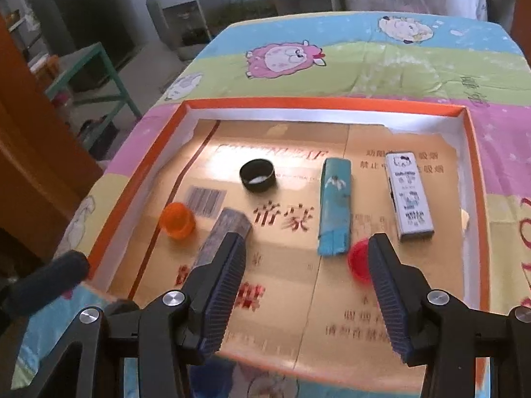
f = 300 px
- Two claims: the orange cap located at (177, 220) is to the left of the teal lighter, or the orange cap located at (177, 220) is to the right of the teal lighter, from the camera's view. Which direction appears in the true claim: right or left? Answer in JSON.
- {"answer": "left"}
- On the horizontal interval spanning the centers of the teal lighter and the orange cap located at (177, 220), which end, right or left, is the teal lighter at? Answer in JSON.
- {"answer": "right"}
